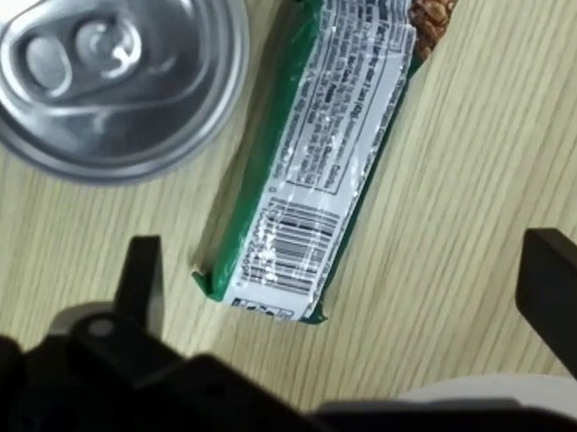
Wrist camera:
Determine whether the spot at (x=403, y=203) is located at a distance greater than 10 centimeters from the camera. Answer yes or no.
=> Yes
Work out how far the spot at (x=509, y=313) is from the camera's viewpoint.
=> About 27.9 centimeters.
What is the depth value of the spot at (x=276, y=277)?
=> That's 22.8 centimeters.
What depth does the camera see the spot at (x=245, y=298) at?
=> Estimated at 23.1 centimeters.
